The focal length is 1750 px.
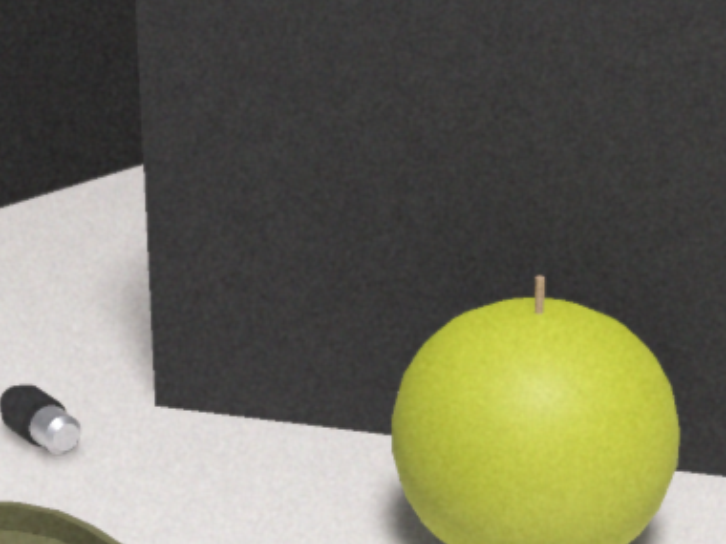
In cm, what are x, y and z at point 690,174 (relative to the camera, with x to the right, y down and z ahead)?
(9.7, -2.9, 52.4)

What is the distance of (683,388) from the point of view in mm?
548

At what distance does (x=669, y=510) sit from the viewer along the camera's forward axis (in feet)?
1.749

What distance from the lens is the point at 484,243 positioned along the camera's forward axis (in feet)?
1.804

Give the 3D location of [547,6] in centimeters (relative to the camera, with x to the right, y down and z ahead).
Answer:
(5.4, -7.8, 51.9)

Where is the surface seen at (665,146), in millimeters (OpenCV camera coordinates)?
(90, -37, 524)

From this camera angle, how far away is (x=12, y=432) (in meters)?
0.584

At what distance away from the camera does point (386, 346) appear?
1.874 ft

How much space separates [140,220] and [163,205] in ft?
0.716

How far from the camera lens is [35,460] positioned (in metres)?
0.564

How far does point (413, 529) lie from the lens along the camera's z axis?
521 mm

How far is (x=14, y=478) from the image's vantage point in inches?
21.75

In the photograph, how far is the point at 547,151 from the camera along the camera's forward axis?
53.4cm
